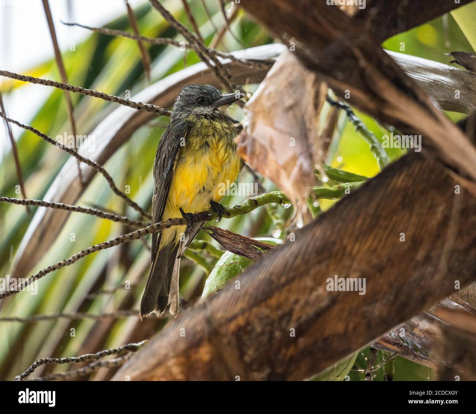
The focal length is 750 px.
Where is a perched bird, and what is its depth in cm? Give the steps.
Position in the image: (189, 182)
Edges: (147, 315), (212, 87)
Size in the image = sqrt((212 - 147)^2 + (315 - 87)^2) = 237 px
Real size ≈ 18.5 cm
Distance from the camera = focal length * real size / size in the image = 750 * 18.5 / 237 = 58.5 cm
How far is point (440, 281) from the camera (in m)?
0.307
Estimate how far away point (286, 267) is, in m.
0.309
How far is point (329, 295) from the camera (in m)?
0.308
